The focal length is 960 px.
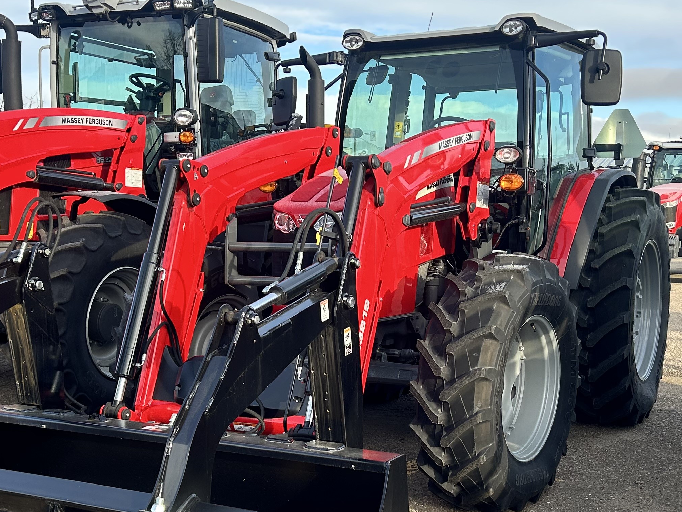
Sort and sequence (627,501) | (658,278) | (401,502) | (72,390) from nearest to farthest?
(401,502) → (627,501) → (72,390) → (658,278)

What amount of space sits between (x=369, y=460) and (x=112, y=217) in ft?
11.1

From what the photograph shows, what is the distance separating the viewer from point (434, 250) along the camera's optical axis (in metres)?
5.10

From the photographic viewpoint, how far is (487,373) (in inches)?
159

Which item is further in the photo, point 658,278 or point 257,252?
point 658,278

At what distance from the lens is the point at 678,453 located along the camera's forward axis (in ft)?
18.3

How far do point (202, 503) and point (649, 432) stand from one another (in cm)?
424

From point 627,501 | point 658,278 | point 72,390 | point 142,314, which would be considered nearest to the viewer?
point 142,314

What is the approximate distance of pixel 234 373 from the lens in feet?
9.40

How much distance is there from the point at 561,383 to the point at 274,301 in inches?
85.6

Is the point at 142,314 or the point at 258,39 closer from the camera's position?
the point at 142,314

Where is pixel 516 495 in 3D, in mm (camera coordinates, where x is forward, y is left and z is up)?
(4292, -800, -1091)

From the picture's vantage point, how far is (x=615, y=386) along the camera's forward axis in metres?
5.85

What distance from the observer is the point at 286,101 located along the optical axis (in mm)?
6344

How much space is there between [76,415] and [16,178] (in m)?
2.65

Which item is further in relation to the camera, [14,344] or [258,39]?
[258,39]

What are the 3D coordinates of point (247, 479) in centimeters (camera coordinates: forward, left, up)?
(345, 34, -82)

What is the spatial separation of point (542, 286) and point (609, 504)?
1144 millimetres

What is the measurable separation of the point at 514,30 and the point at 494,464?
273 centimetres

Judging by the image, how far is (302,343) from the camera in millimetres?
3349

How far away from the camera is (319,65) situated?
633cm

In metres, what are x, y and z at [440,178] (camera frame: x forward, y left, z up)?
(5.02, -0.51, 0.39)

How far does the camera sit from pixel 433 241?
5.09m
